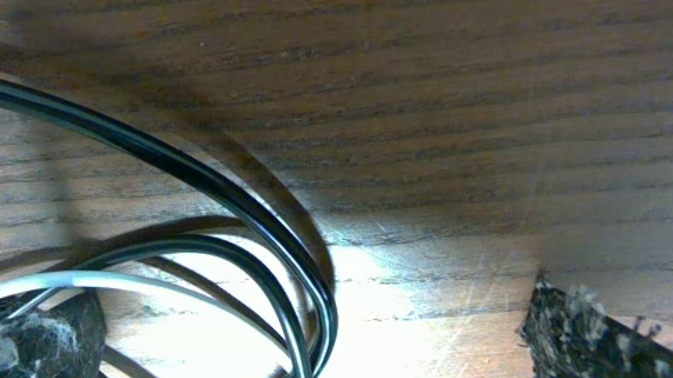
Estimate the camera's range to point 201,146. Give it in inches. About 3.1in.
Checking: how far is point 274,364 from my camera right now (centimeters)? It's roughly 9.9cm from the lens.
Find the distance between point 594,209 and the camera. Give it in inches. 3.5in.
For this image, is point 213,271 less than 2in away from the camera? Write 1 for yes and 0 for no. 0
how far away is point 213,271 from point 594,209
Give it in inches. Approximately 2.9in.
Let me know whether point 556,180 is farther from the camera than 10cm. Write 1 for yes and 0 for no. 0
